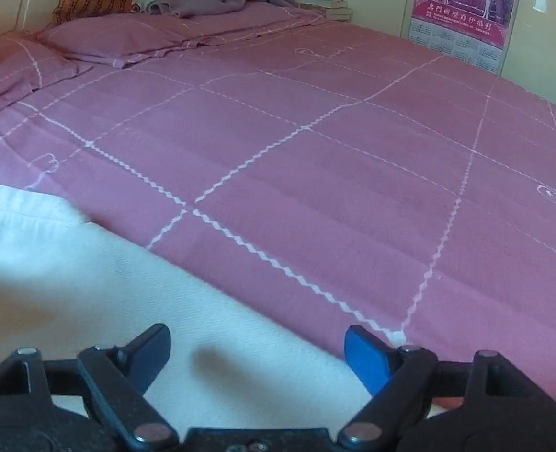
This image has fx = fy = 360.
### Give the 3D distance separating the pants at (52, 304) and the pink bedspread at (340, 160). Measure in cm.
The distance is about 22.6 cm.

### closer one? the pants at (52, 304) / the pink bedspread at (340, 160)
The pants is nearer.

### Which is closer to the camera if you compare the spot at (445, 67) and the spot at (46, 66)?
The spot at (46, 66) is in front.

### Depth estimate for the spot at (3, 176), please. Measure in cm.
The camera is 26.6 cm from the spot at (3, 176).

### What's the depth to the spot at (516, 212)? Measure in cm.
It's roughly 24.7 cm from the lens.

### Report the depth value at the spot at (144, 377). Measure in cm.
Maybe 10.2 cm.

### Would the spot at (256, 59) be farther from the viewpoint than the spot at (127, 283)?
Yep

